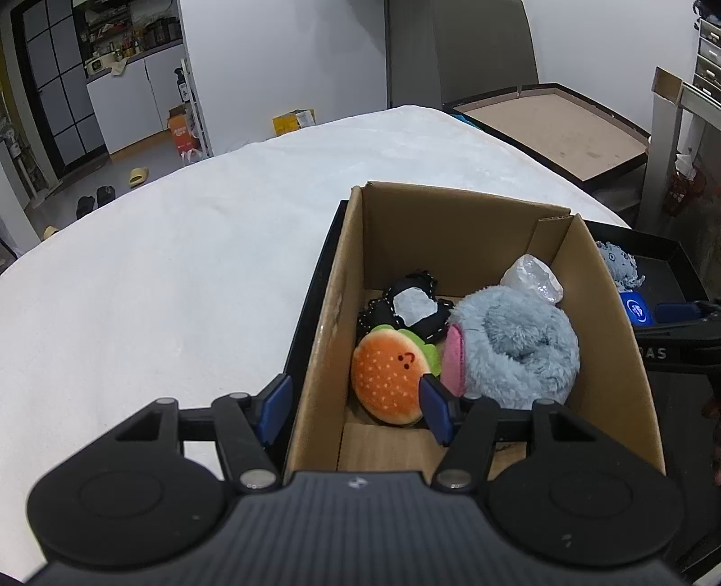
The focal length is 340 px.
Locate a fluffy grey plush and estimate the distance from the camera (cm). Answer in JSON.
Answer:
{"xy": [517, 347], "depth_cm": 15.9}

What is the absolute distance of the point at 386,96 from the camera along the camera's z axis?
4.848ft

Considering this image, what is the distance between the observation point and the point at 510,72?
26.78 inches

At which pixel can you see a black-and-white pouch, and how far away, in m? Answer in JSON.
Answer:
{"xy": [412, 307], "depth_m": 0.227}

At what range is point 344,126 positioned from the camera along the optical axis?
56.5 cm

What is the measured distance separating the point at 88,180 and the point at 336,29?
2.049m

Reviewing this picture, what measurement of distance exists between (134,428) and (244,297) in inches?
9.14

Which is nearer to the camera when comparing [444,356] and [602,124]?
[444,356]

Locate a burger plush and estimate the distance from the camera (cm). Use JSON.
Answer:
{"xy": [389, 383], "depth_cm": 18.2}

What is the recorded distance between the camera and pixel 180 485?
5.2cm

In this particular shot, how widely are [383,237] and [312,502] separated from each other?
197 mm

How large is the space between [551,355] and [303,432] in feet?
0.413

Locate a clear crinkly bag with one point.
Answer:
[533,280]

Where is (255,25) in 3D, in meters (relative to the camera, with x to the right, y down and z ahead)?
(-0.406, -1.127, 0.993)

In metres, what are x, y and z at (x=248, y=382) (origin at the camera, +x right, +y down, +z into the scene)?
(-0.079, 0.062, 0.237)

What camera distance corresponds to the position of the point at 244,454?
0.068 meters

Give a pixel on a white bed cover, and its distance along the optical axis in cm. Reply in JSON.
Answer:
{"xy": [157, 270], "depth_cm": 33.7}

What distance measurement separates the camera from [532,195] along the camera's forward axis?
37.3 cm

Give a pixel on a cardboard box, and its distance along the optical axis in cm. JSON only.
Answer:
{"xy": [464, 216], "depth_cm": 20.9}

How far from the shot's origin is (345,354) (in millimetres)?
178

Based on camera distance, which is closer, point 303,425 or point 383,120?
point 303,425

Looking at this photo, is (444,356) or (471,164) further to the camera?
(471,164)

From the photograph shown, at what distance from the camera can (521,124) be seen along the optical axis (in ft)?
1.812
